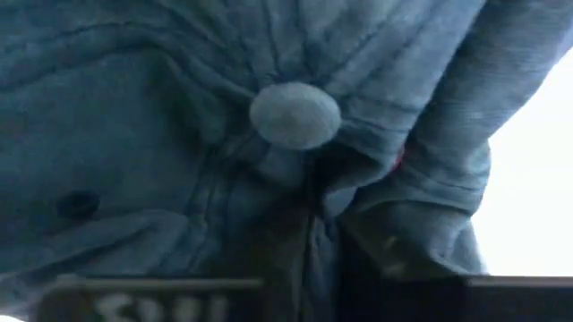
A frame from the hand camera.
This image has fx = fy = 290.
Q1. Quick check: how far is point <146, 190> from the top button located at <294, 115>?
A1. About 54 mm

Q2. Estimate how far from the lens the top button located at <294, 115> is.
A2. About 78 mm

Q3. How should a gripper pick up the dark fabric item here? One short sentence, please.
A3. Pinch a raised fold of the cloth gently and lift slowly so it doesn't slip or snag.

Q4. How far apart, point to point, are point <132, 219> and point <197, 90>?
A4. About 46 mm

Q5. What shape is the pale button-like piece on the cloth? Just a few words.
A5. Round, slightly oval

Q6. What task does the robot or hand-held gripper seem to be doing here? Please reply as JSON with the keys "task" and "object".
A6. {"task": "handling or picking up a piece of fabric", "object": "dark blue-grey cloth item"}

